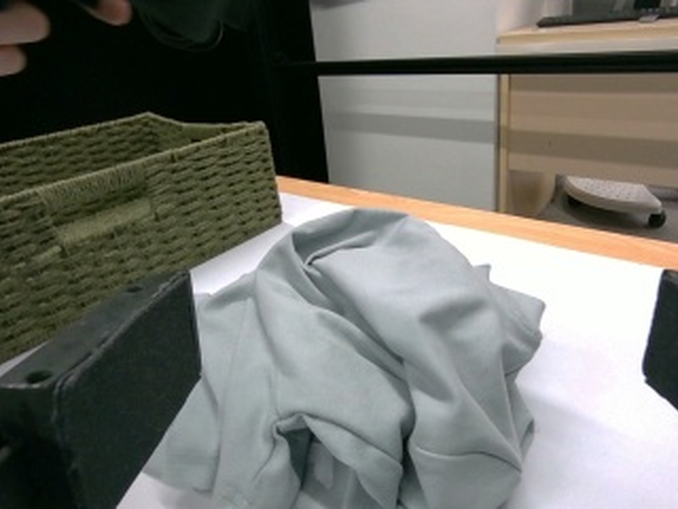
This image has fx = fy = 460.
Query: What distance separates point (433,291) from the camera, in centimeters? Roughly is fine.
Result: Its depth is about 22 centimeters.
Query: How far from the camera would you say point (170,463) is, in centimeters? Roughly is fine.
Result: Roughly 22 centimeters from the viewpoint.
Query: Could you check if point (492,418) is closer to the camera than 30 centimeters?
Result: yes
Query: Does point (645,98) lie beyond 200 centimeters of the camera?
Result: no
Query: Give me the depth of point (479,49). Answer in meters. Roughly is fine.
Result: I'd say 1.34 meters.
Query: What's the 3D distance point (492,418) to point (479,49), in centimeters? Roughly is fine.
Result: That's roughly 138 centimeters.
